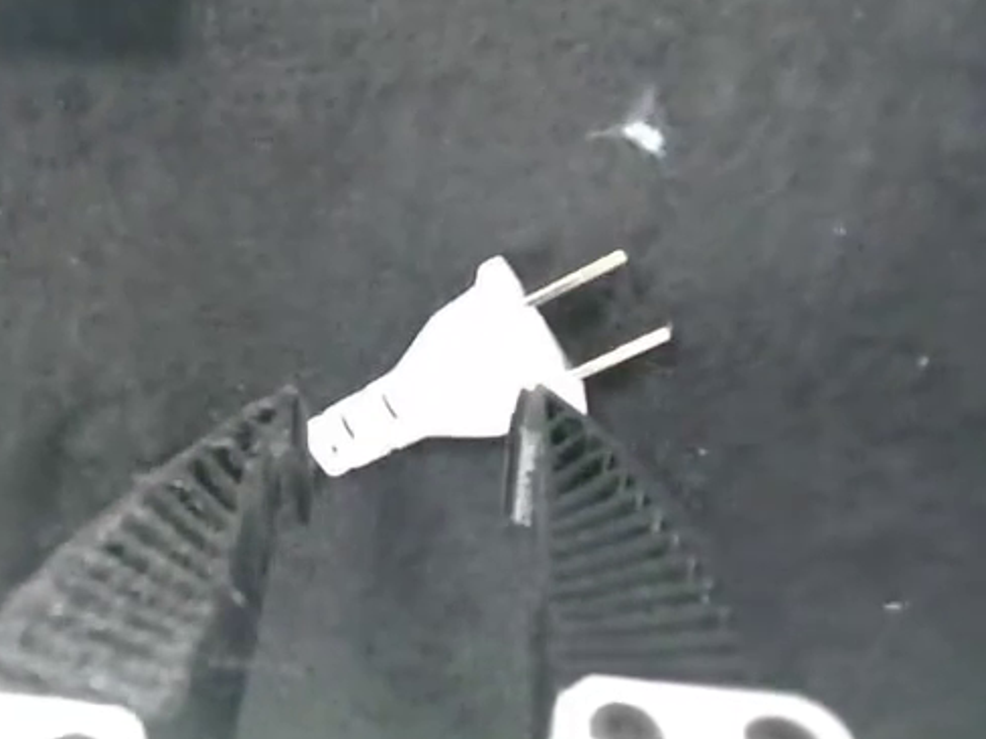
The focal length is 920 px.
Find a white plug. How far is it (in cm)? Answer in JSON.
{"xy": [488, 347], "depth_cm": 12.8}
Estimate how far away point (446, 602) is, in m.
0.139
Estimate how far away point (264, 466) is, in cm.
11.1
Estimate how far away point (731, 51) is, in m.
0.119
